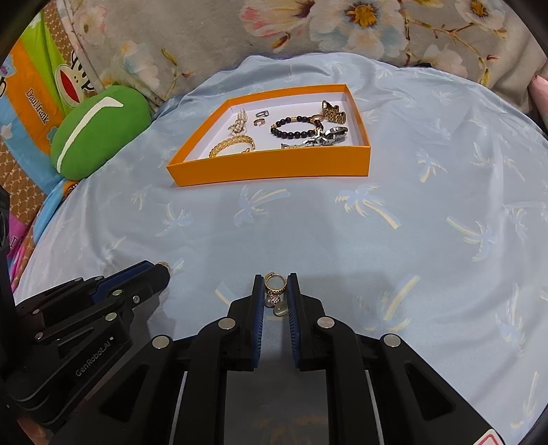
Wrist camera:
Question: Point 449,220 is how far from the camera? Report lengths in meters.
Answer: The camera is 0.127 m from point 449,220.

Question: Looking at this photo, what's the depth of point 323,135? Report lengths in meters.
Answer: Depth: 0.215 m.

Question: Find the depth of point 144,323. Report lengths in meters.
Answer: Around 0.127 m.

Question: How long would a straight line from point 257,138 to point 449,220 be? Report lengths in meters.
Answer: Looks like 0.238 m.

Question: Give me the depth of point 257,138. Report lengths in meters.
Answer: 0.268 m from the camera.

Question: Work out how far point 267,401 is from point 144,323. Report lengths in meters.
Answer: It comes to 0.104 m.

